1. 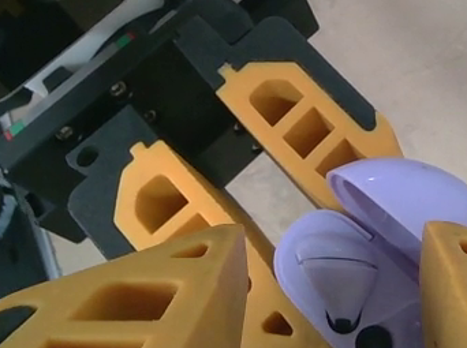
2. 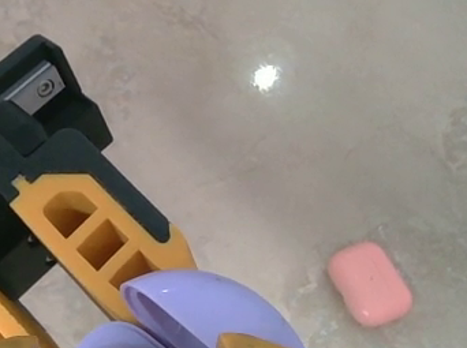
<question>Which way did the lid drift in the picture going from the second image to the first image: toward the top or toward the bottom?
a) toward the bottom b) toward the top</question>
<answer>b) toward the top</answer>
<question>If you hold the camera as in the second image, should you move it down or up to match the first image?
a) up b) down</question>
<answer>b) down</answer>
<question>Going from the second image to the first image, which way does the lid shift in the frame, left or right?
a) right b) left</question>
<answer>a) right</answer>
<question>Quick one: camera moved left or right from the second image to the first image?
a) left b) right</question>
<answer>a) left</answer>
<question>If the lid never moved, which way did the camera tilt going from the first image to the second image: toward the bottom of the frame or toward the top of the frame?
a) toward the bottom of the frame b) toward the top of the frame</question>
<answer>b) toward the top of the frame</answer>
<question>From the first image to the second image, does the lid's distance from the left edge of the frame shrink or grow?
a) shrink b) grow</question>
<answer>a) shrink</answer>
